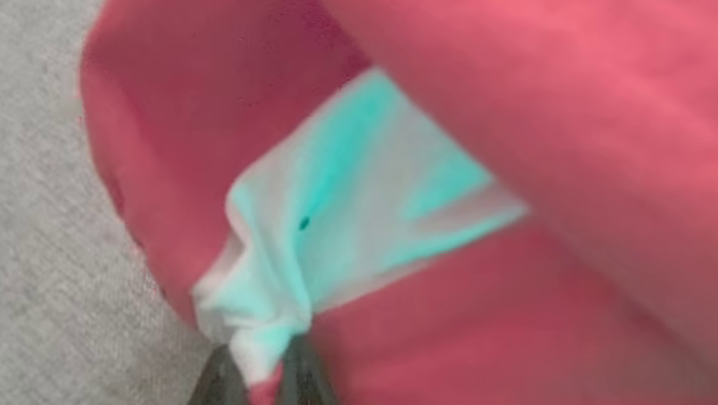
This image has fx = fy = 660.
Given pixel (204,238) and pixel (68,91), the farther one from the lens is pixel (68,91).
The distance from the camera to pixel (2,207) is 137 millimeters.
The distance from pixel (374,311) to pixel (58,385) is 58 millimeters.
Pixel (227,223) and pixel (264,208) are 7 millimeters apart.
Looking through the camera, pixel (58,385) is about 108 millimeters away.
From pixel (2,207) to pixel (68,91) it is 42 millimeters.
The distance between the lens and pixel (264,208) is 98 millimeters.
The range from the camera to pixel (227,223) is 100 millimeters.
